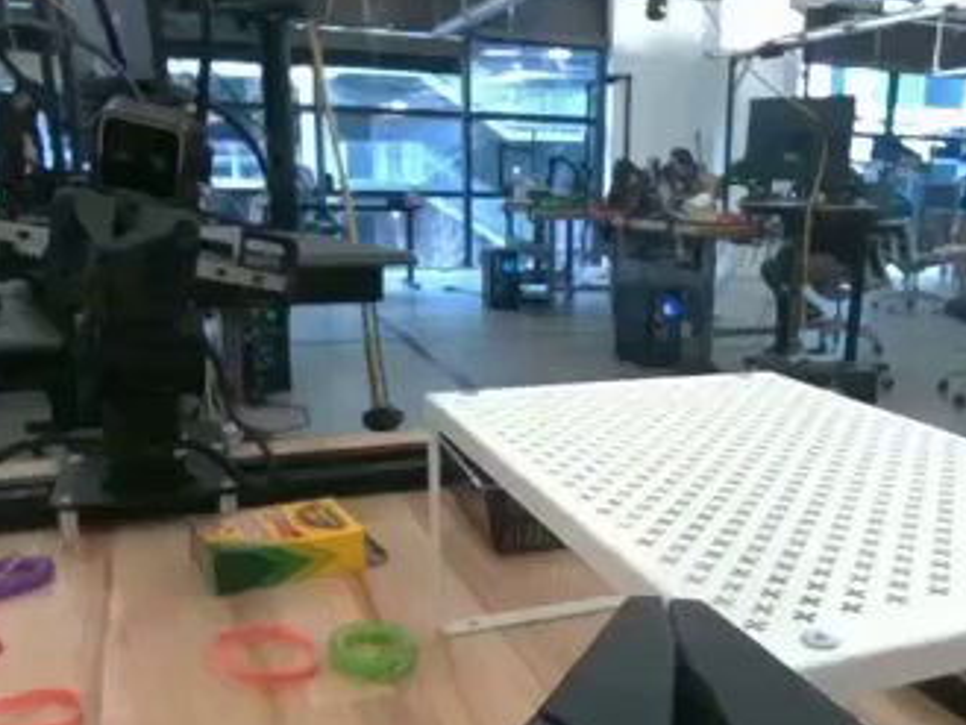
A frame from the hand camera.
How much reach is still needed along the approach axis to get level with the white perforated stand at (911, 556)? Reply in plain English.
Along the tool axis, the white perforated stand at (911, 556) sits beyond the tool tip by 18.3 cm.
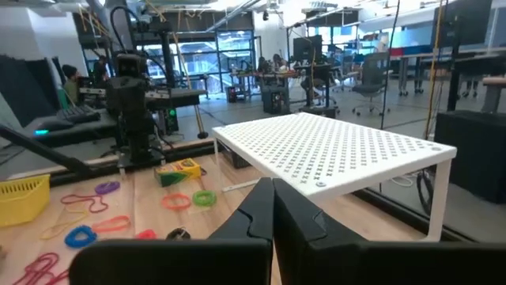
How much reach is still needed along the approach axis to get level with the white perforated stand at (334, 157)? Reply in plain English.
Along the tool axis, the white perforated stand at (334, 157) sits beyond the tool tip by 18.9 cm.
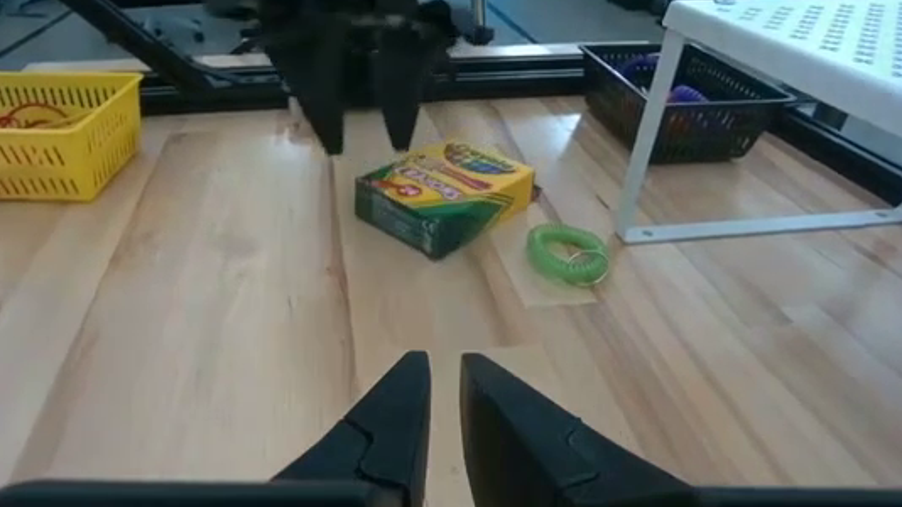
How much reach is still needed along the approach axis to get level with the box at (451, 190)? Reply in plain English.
Along the tool axis, the box at (451, 190) sits beyond the tool tip by 24.1 cm.
